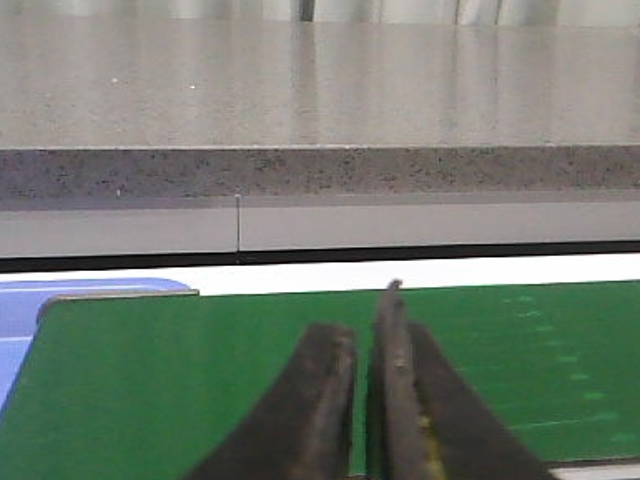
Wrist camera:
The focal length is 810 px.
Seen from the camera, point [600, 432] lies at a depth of 33.3 cm.
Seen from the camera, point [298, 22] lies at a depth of 118.9 cm.
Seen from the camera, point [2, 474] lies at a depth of 31.1 cm.
